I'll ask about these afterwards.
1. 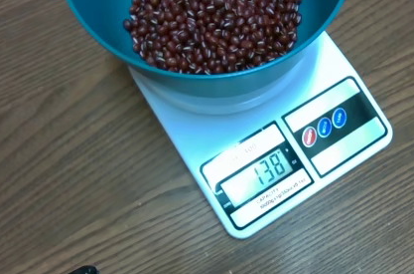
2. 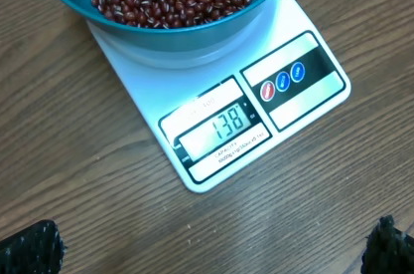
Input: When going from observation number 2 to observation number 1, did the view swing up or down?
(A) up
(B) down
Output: (A)
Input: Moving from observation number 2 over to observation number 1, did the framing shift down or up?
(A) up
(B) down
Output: (A)
